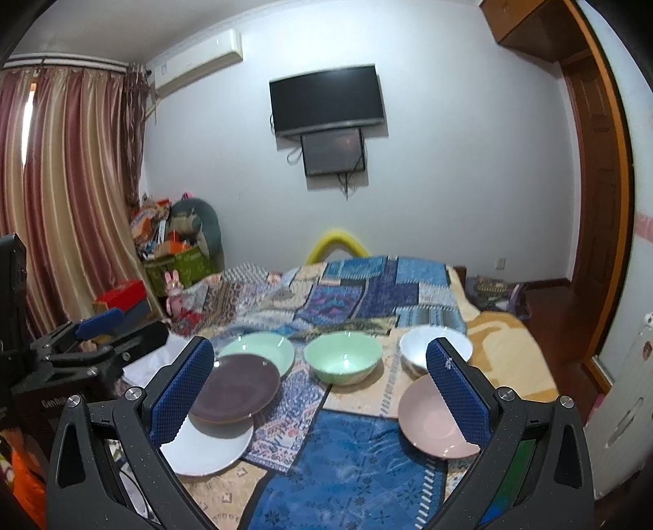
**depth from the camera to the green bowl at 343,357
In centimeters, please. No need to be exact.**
49

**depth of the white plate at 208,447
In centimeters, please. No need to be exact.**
30

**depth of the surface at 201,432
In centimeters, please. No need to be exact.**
34

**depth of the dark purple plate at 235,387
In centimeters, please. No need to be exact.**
43

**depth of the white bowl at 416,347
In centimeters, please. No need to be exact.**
47

